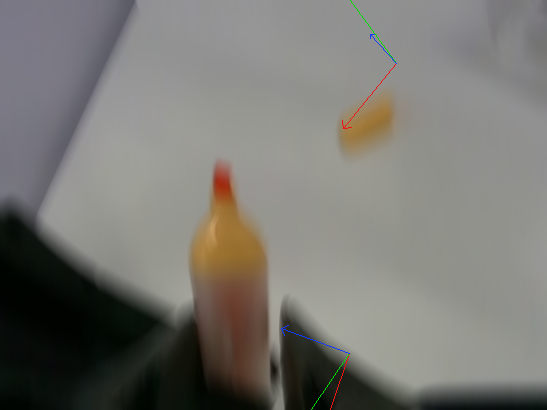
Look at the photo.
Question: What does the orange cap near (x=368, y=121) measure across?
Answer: 2.4 centimetres

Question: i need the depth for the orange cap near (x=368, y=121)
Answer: 32.3 centimetres

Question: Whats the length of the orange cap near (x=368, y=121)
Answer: 4.4 centimetres

